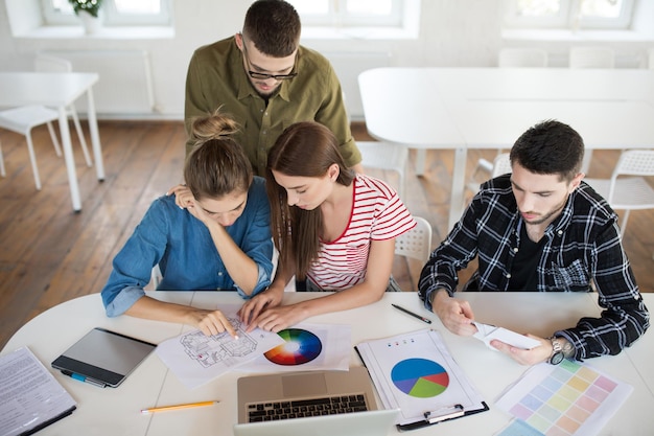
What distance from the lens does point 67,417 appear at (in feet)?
4.57

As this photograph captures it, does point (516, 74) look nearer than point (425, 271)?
No

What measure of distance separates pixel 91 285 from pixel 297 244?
1.66 m

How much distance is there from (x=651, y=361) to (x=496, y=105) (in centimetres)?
218

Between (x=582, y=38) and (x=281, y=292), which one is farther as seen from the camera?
(x=582, y=38)

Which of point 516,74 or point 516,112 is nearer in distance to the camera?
point 516,112

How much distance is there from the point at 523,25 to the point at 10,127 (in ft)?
13.4

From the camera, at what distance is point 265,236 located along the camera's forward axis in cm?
188

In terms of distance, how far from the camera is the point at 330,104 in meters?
2.28

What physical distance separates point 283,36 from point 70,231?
2.33 metres

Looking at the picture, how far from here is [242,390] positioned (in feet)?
4.71

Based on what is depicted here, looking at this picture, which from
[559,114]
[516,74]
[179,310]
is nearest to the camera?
[179,310]

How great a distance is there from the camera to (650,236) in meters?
3.64

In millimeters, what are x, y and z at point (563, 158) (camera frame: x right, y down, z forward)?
(607, -153, 1584)

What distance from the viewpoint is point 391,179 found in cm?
434

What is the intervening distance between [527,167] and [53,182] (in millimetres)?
3496

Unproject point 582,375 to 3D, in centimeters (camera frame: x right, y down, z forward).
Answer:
(63, 39, 153)

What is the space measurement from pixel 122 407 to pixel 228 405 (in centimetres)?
24

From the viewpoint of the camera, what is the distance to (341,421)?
1.22m

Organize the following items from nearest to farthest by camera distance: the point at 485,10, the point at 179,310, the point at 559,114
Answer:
1. the point at 179,310
2. the point at 559,114
3. the point at 485,10

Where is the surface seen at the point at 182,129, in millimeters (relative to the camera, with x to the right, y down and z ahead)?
(-1206, -740, 5148)

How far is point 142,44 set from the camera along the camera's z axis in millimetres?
4945

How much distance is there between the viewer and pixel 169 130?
514 cm
